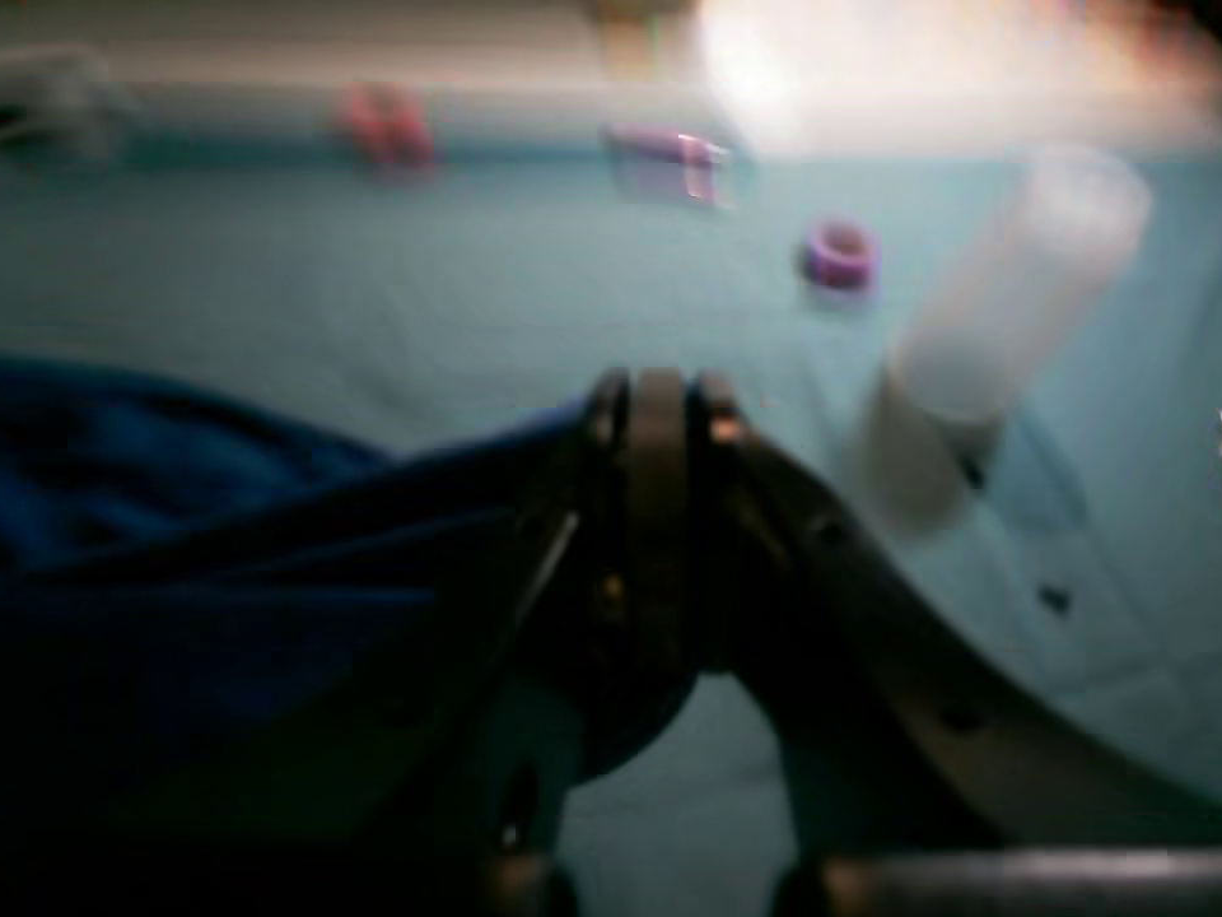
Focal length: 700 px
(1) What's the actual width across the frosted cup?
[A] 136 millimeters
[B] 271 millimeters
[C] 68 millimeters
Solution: C
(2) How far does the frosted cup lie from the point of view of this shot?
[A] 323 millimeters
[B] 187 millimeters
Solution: A
